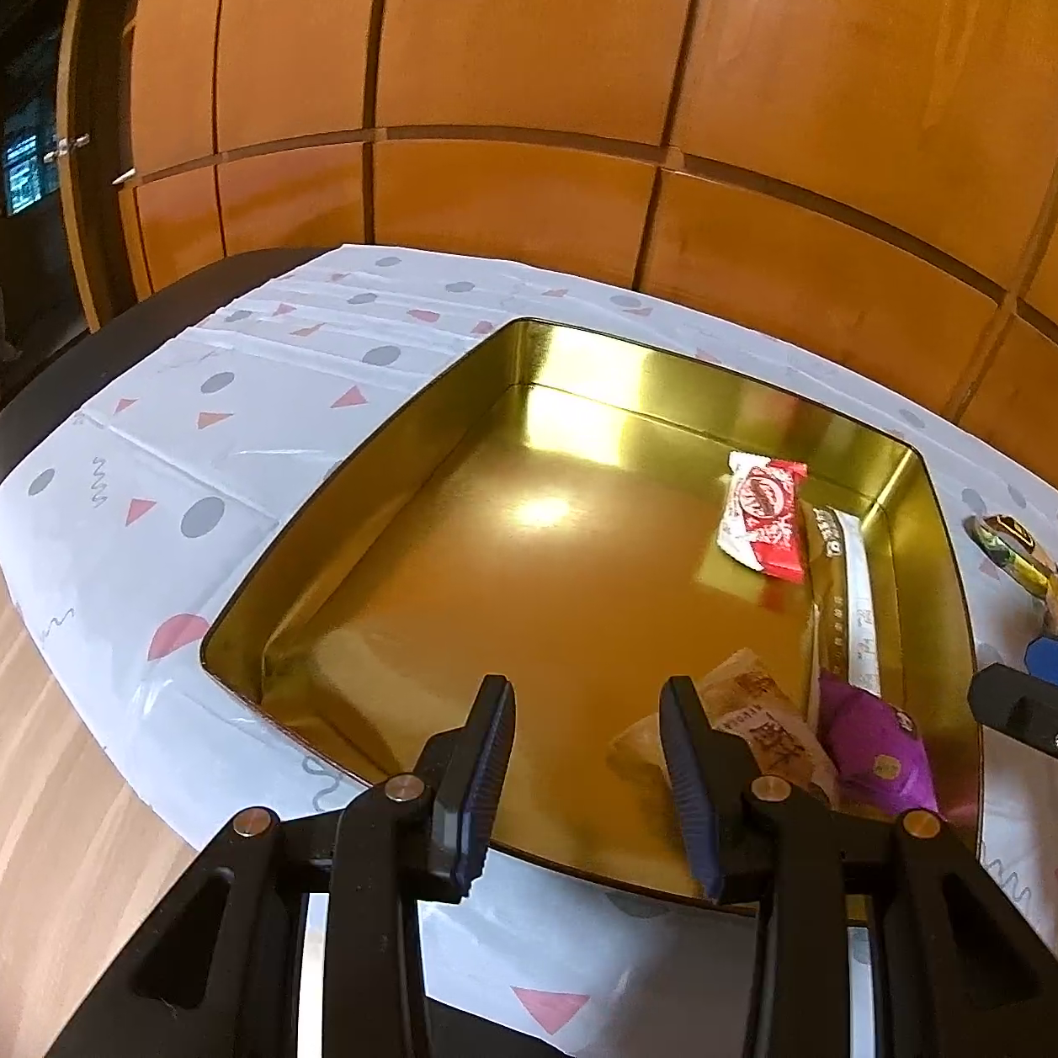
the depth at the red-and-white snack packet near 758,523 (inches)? Roughly 10in.
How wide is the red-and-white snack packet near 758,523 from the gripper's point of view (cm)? Roughly 4cm.
